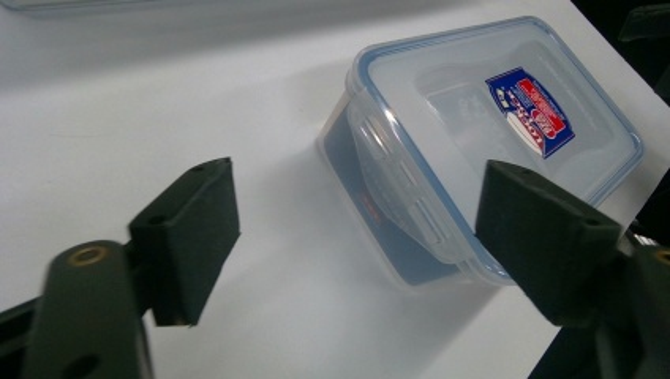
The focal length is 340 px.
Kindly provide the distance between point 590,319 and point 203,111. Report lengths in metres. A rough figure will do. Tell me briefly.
Between point 590,319 and point 203,111, the distance is 0.19 metres.
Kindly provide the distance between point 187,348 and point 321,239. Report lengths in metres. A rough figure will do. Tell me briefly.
Between point 187,348 and point 321,239, the distance is 0.08 metres.
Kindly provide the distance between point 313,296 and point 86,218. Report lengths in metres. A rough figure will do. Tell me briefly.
Between point 313,296 and point 86,218, the distance is 0.11 metres.
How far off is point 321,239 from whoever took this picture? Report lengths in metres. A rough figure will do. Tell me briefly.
The camera depth at point 321,239 is 0.18 metres.
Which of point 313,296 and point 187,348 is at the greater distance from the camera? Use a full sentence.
Ranking point 313,296 and point 187,348 by depth, the farther comes out as point 313,296.
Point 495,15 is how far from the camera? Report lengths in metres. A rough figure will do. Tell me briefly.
Looking through the camera, point 495,15 is about 0.37 metres away.
